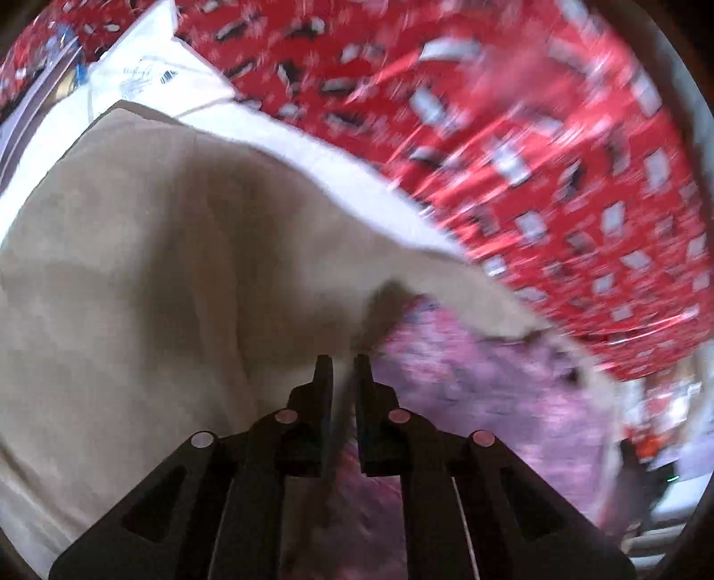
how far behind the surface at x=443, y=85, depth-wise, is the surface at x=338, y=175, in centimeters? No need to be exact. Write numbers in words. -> ten centimetres
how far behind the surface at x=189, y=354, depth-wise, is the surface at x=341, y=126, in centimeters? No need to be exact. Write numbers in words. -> seven centimetres
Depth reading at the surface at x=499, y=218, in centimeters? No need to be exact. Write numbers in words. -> twenty-two centimetres
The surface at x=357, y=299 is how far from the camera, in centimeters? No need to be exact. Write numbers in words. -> twenty centimetres
